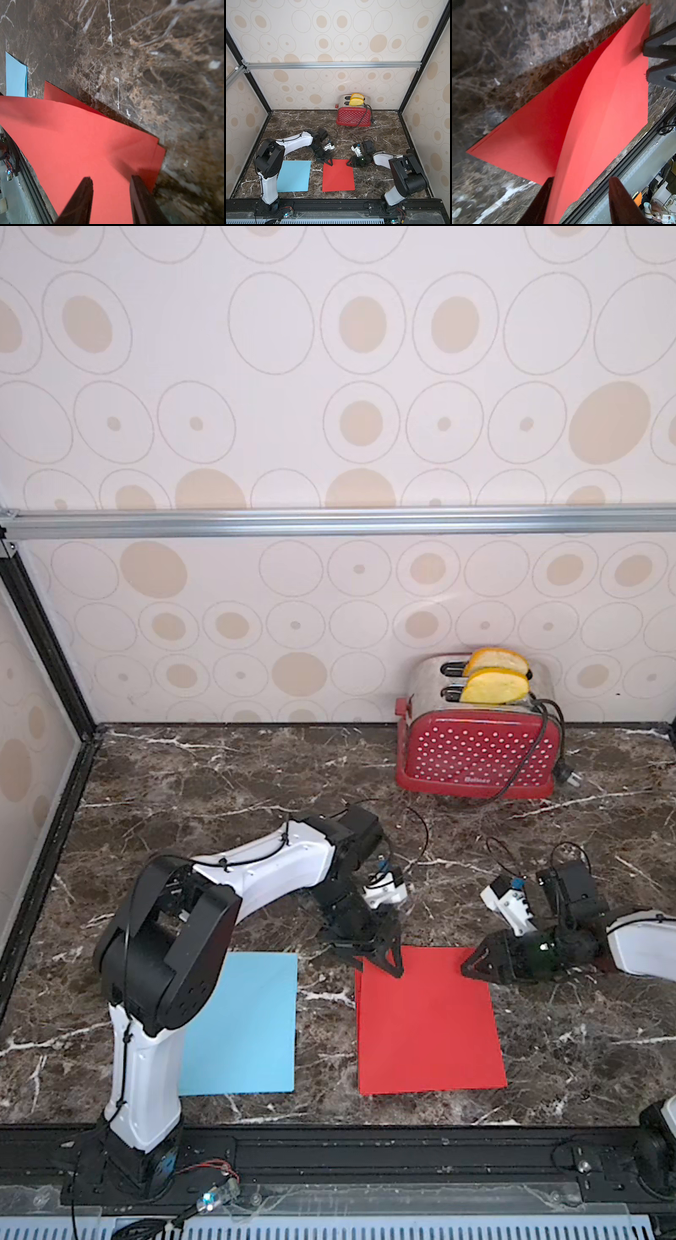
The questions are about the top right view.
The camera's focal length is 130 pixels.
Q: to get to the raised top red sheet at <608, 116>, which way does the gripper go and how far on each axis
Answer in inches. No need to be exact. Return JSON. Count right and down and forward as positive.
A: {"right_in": 1, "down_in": 0, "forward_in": 3}
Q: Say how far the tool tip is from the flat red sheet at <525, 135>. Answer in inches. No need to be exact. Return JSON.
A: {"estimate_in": 2}
